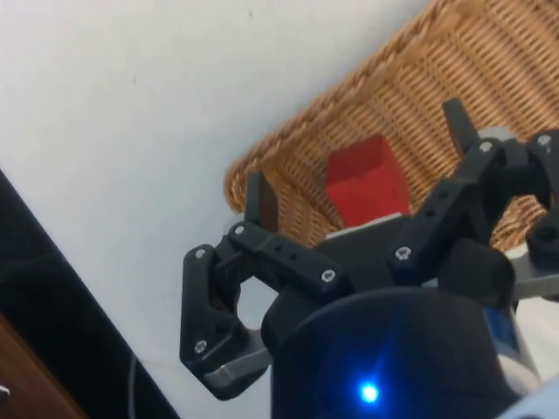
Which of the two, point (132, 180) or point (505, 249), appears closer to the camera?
point (505, 249)

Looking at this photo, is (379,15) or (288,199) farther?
(288,199)

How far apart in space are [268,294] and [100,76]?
27.3cm

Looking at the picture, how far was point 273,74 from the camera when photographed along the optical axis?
0.420 meters

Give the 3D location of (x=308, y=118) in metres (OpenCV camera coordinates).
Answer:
(0.019, -0.071, 0.375)

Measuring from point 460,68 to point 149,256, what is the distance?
35.4 centimetres

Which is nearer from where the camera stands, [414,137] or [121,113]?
[414,137]

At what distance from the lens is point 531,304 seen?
530mm

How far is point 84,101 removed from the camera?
1.507ft

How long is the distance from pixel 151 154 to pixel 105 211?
92 millimetres

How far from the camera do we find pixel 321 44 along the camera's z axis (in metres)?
0.401

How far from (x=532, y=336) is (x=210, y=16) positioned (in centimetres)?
44.5

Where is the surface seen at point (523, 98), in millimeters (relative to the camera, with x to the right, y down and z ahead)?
(176, -88, 389)

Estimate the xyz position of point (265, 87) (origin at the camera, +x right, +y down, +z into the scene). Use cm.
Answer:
(-1.3, -10.6, 42.8)

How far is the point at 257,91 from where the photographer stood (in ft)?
1.414

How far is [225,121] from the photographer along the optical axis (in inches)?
17.77

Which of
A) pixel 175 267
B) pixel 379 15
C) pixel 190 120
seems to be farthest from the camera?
pixel 175 267

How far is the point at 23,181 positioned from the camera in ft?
1.717

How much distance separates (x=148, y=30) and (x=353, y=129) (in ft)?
0.578

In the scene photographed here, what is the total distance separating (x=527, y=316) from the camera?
1.772 feet

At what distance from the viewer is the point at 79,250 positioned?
0.571 meters

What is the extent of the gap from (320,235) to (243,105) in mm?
133

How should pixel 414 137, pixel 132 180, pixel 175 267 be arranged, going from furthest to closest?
pixel 175 267, pixel 132 180, pixel 414 137
